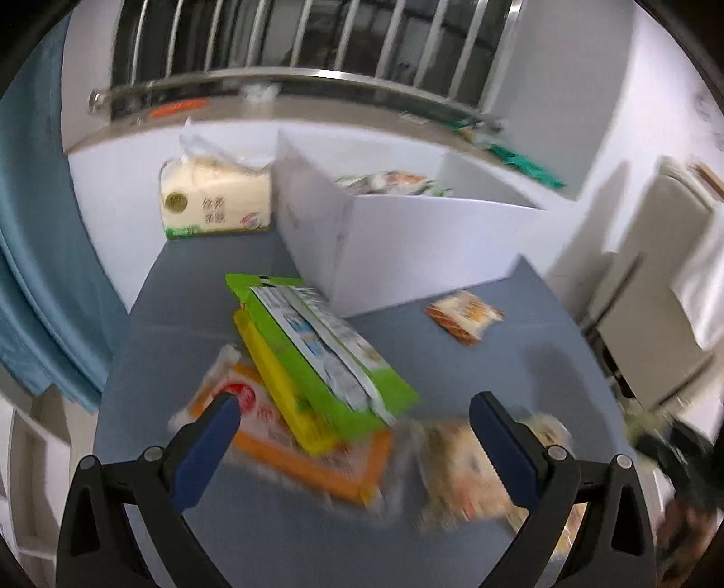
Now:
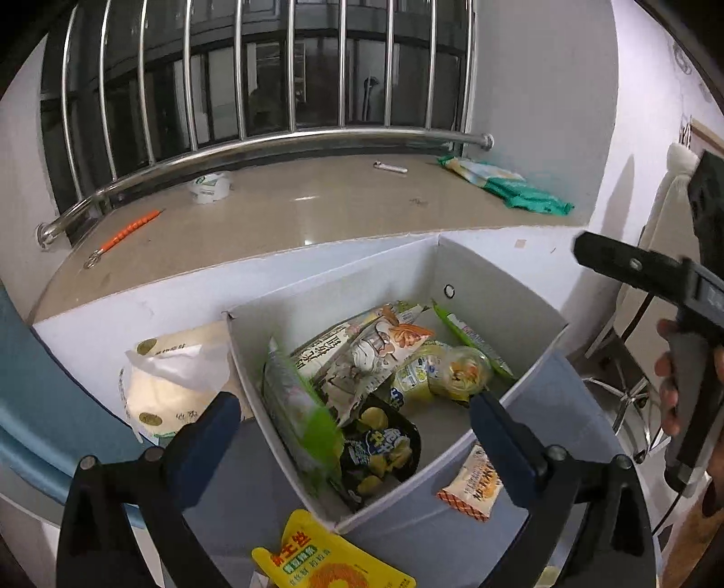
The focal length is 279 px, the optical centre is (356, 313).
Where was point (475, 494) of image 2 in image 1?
[462, 313]
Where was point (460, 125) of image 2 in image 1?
[479, 106]
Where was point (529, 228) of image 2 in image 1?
[518, 177]
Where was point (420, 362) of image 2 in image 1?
hidden
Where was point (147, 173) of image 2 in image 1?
[200, 76]
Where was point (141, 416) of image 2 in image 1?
[168, 199]
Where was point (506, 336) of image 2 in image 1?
hidden
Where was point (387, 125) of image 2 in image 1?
[416, 87]
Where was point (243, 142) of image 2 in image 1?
[292, 69]
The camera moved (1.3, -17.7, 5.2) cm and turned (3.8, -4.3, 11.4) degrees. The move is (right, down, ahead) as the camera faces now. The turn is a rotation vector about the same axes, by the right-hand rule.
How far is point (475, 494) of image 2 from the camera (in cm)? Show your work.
Match in image 1: (462, 313)
Lens distortion: too large to triangulate
Depth by eye ≈ 20.6 cm
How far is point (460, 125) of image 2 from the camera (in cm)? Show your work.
Match in image 1: (479, 106)
Lens distortion: too large to triangulate
Depth by eye ≈ 76.3 cm
